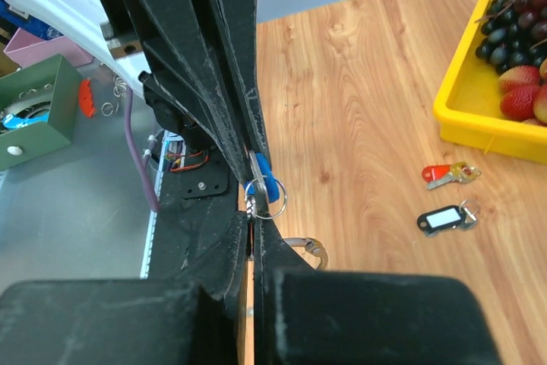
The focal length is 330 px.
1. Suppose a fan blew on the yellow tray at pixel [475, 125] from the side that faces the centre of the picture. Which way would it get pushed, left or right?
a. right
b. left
a
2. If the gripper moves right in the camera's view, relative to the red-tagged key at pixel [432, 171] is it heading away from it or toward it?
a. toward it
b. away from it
a
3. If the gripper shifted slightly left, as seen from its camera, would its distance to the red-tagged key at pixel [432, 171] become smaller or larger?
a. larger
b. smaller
a
